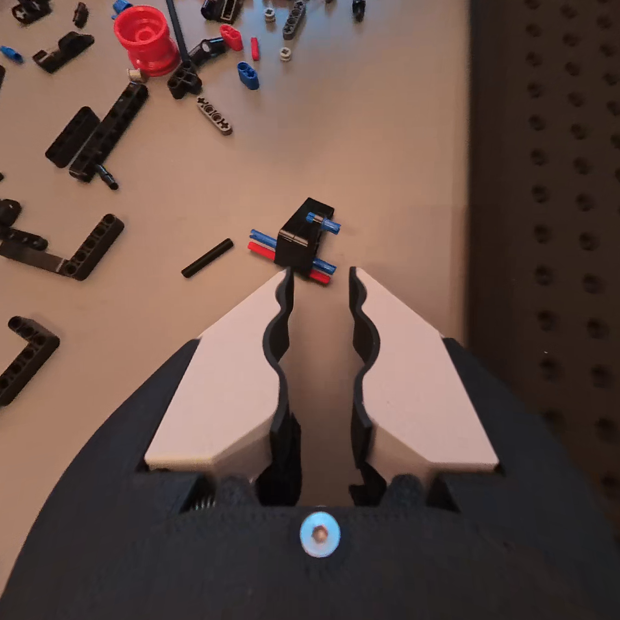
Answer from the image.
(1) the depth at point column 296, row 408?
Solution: Roughly 16.0 cm.
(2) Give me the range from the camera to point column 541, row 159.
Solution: Roughly 16.8 cm.
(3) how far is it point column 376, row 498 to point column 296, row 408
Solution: Roughly 5.4 cm.
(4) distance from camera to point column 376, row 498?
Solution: Roughly 14.8 cm.
